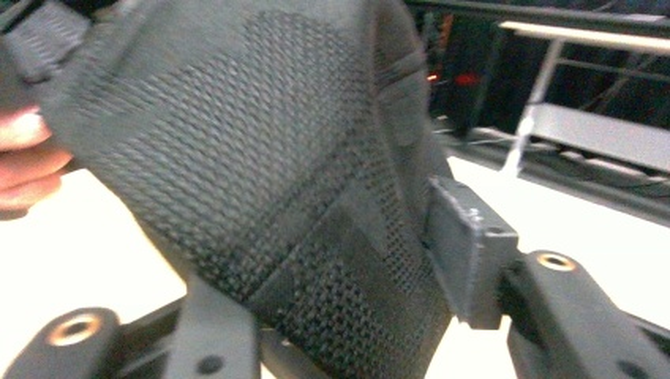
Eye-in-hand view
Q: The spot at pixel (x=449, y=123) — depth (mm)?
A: Around 2064mm.
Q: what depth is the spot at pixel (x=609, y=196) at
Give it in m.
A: Somewhere near 1.631m.
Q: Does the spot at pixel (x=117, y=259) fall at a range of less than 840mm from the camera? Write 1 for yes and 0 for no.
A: 1
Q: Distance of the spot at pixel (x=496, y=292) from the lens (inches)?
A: Somewhere near 3.1in.
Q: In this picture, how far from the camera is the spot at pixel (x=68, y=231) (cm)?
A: The spot at pixel (x=68, y=231) sits about 38.8cm away.
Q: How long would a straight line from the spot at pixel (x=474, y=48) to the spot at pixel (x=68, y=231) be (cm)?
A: Straight line: 183.1cm.
